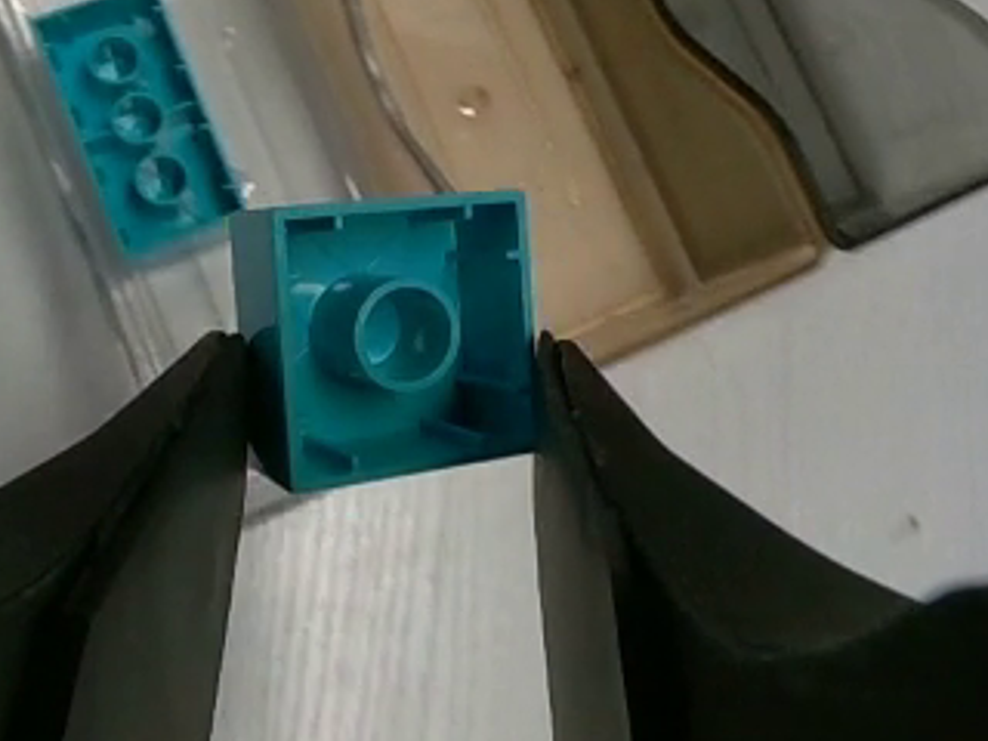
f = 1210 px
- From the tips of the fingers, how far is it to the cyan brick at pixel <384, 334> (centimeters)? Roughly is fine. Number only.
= 1
